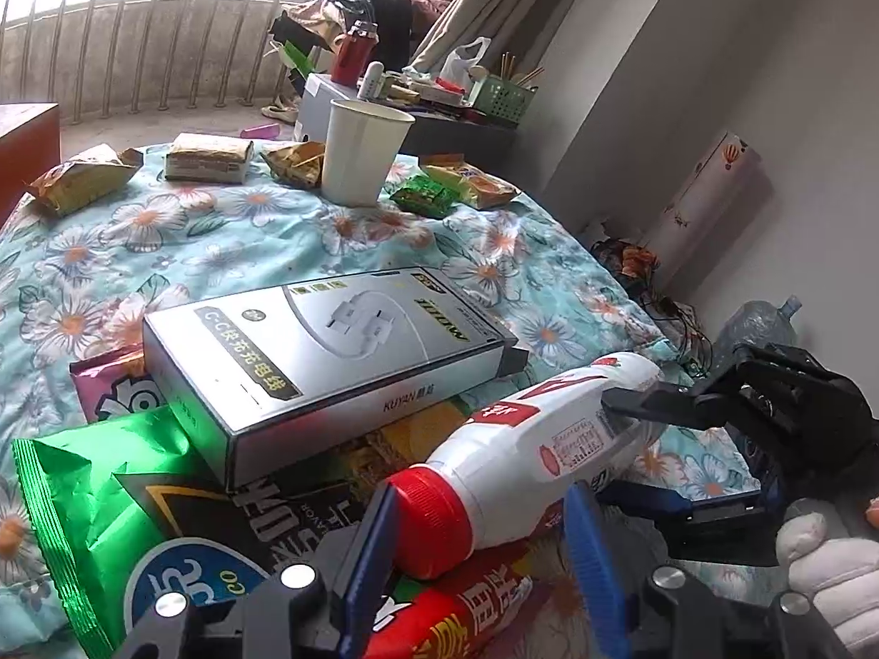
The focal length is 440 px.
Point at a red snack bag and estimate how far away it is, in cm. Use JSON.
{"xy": [433, 651], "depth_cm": 12.0}
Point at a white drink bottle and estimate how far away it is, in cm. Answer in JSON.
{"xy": [534, 461], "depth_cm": 15.7}
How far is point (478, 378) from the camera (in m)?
0.25
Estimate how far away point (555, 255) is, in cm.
42.6
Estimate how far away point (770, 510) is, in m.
0.20
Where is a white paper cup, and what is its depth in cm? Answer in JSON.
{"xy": [362, 150], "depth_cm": 30.3}
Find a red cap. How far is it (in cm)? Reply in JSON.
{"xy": [430, 521], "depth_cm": 13.2}
